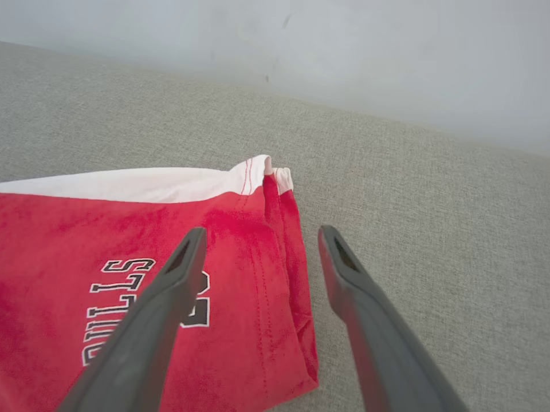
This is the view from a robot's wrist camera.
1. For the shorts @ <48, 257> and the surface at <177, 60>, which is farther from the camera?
the surface at <177, 60>
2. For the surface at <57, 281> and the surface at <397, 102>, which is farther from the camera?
the surface at <397, 102>
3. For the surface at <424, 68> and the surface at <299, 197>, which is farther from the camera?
the surface at <424, 68>
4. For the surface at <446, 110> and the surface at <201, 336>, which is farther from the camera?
the surface at <446, 110>
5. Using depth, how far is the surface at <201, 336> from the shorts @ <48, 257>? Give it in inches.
4.2 inches
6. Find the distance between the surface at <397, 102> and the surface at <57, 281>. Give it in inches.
18.1 inches
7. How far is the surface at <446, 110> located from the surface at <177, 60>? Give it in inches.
17.3 inches
